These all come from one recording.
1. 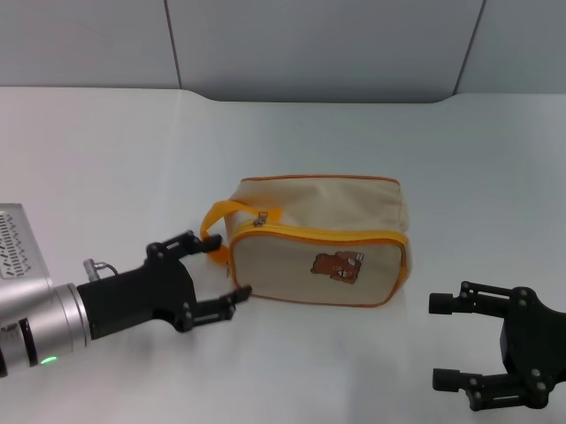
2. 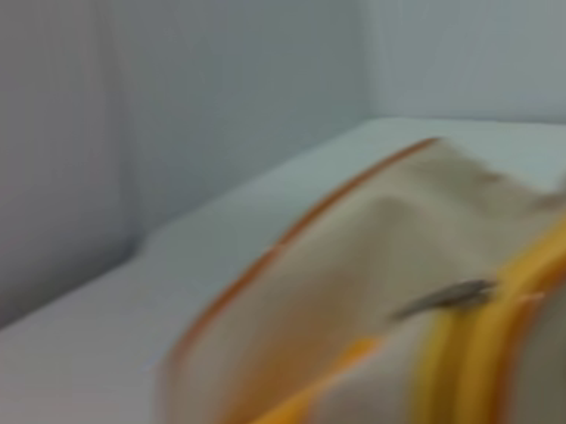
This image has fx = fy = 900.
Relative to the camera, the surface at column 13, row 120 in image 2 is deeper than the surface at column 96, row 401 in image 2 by 9.6 centimetres.
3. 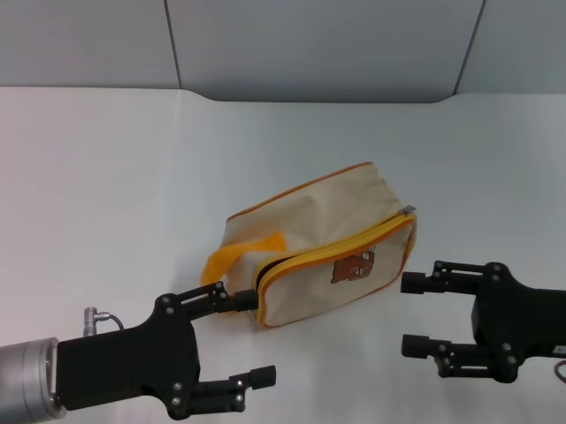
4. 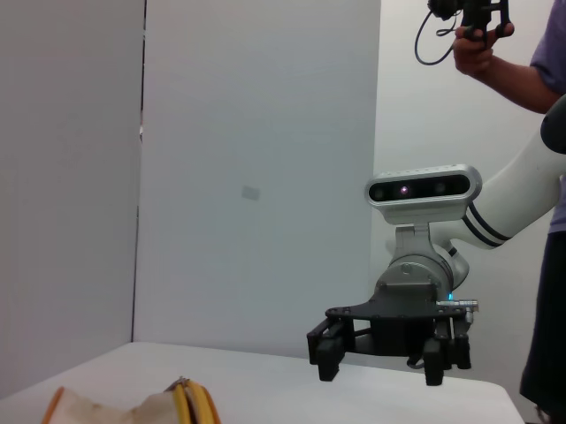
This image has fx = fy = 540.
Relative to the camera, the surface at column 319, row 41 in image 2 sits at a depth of 87.0 centimetres.
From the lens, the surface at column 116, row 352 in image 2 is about 48.8 centimetres away.
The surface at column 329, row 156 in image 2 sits 83.5 centimetres from the camera.
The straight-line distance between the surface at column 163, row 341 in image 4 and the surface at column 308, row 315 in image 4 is 26.9 centimetres.
